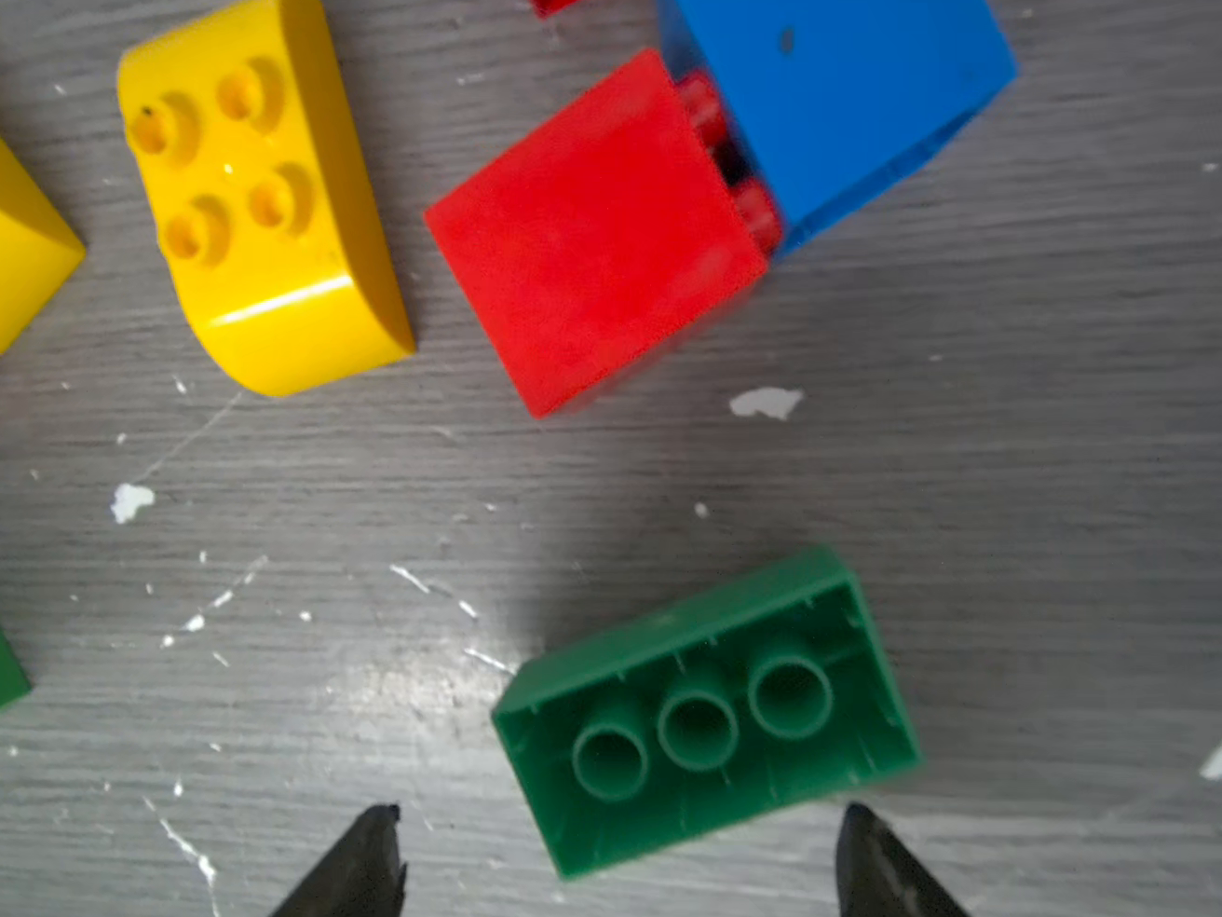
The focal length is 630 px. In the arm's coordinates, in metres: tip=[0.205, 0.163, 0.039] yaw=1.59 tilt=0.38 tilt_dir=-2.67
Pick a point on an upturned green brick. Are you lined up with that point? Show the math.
Upturned green brick: pixel (702, 712)
Where the gripper would land: (642, 789)
Error right in the image ≈ 0.010 m
Error up in the image ≈ 0.011 m
Image right, in the arm's axes = (cos(yaw), sin(yaw)) = (cos(1.59), sin(1.59)) = (-0.019, 1.000)
Image up, in the arm's axes = (-sin(yaw), cos(yaw)) = (-1.000, -0.019)
Move = error right * image right + error up * image up = 0.010 * (-0.019, 1.000) + 0.011 * (-1.000, -0.019) = (-0.011, 0.010) m
Goal = tip + move = (0.205, 0.163) + (-0.011, 0.010) = (0.194, 0.173) m
Length of the move = sqrt((-0.011)^2 + 0.010^2) = 0.015 m
Lined up (within 0.02 m)? 0.015 < 0.02, so yes
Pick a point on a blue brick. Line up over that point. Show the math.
Blue brick: pixel (831, 59)
Where the gripper would land: (642, 789)
Error right in the image ≈ 0.025 m
Error up in the image ≈ 0.101 m
Image right, in the arm's axes = (cos(yaw), sin(yaw)) = (cos(1.59), sin(1.59)) = (-0.019, 1.000)
Image up, in the arm's axes = (-sin(yaw), cos(yaw)) = (-1.000, -0.019)
Move = error right * image right + error up * image up = 0.025 * (-0.019, 1.000) + 0.101 * (-1.000, -0.019) = (-0.101, 0.023) m
Goal = tip + move = (0.205, 0.163) + (-0.101, 0.023) = (0.104, 0.186) m
Length of the move = sqrt((-0.101)^2 + 0.023^2) = 0.104 m
Lined up to begin with (within 0.02 m)? 0.104 >= 0.02, so no
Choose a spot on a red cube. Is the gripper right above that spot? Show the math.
Red cube: pixel (597, 232)
Where the gripper would land: (642, 789)
Error right in the image ≈ -0.005 m
Error up in the image ≈ 0.082 m
Image right, in the arm's axes = (cos(yaw), sin(yaw)) = (cos(1.59), sin(1.59)) = (-0.019, 1.000)
Image up, in the arm's axes = (-sin(yaw), cos(yaw)) = (-1.000, -0.019)
Move = error right * image right + error up * image up = -0.005 * (-0.019, 1.000) + 0.082 * (-1.000, -0.019) = (-0.082, -0.007) m
Goal = tip + move = (0.205, 0.163) + (-0.082, -0.007) = (0.123, 0.156) m
Length of the move = sqrt((-0.082)^2 + (-0.007)^2) = 0.082 m
Lined up (within 0.02 m)? 0.082 >= 0.02, so no
